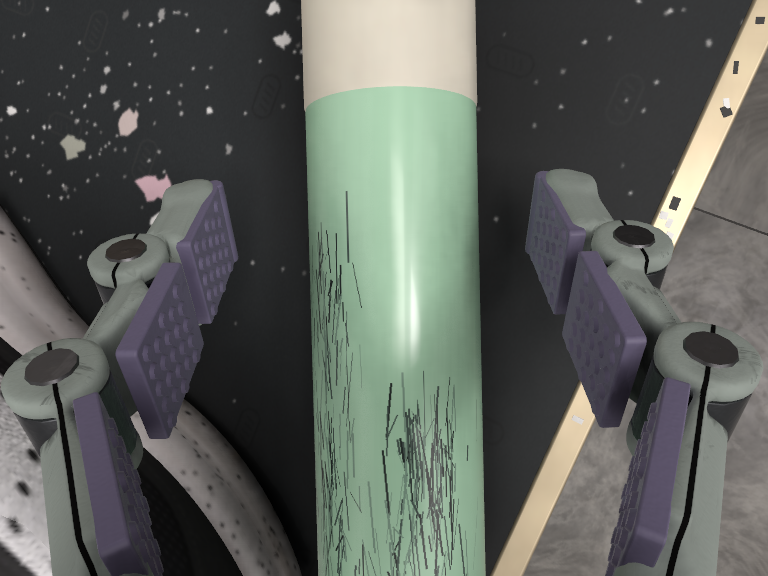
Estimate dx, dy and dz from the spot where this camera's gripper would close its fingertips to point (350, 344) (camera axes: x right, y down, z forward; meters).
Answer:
(-0.007, 0.024, 0.004)

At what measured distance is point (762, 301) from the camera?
835 mm

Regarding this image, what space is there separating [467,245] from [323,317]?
0.131 ft

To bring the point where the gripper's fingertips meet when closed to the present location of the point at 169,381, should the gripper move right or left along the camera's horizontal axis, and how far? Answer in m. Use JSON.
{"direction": "left", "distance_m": 0.038}

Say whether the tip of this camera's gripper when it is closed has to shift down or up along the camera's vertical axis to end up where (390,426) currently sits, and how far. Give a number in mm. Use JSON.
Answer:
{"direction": "down", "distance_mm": 43}

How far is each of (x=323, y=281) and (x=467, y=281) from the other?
36 mm

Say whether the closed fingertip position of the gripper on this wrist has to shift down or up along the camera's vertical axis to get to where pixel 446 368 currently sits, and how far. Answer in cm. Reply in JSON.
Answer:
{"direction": "down", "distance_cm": 3.0}

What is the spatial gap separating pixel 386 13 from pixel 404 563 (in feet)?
0.422

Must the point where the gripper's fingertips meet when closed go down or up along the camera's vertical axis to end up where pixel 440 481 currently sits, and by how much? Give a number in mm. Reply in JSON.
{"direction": "down", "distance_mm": 57}

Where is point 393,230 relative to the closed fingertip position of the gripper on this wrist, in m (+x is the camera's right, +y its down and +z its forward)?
(0.003, -0.003, 0.000)

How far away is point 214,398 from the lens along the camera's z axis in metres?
0.202

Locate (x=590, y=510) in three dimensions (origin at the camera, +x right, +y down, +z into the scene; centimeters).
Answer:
(30.9, 33.3, 89.8)

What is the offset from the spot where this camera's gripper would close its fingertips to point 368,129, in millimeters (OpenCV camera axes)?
(-3, -27, 0)

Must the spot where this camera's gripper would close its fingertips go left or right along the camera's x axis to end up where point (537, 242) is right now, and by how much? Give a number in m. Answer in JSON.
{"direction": "right", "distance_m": 0.038}

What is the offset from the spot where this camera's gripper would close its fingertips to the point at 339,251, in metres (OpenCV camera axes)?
(-0.010, 0.002, 0.005)

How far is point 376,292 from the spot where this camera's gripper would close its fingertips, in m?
0.012

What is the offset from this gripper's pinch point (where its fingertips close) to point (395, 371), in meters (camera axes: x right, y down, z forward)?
(0.004, 0.030, 0.001)

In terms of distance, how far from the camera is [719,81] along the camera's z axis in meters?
0.164

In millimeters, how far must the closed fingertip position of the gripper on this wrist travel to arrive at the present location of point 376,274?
7

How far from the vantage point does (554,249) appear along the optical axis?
0.427 feet
